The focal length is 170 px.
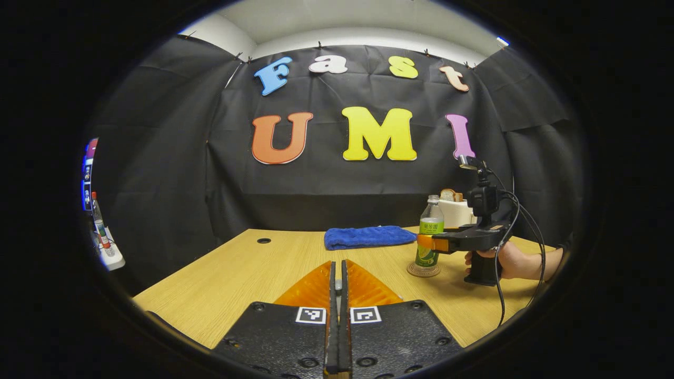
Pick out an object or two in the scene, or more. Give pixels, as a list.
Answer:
- water bottle (429, 229)

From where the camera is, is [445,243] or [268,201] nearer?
[445,243]

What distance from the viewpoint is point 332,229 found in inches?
24.45

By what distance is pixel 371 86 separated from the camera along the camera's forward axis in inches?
26.60

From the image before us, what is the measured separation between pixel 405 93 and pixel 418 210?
2.202ft

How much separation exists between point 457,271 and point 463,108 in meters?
0.936

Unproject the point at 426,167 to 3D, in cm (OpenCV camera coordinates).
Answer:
(40.6, -13.3, 67.1)

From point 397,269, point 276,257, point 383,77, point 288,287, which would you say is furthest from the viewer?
point 383,77

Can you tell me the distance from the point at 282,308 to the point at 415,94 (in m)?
0.998

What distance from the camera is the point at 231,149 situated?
685mm

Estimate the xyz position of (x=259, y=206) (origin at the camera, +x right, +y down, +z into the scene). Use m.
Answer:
(-0.342, 0.065, 0.693)

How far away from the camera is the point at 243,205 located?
703mm

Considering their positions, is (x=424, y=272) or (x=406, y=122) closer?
(x=424, y=272)

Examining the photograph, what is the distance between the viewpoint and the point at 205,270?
0.281 m

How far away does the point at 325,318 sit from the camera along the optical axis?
0.060m

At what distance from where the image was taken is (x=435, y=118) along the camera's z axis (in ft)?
2.171

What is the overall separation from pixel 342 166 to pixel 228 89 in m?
0.904

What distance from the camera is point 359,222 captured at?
0.692m
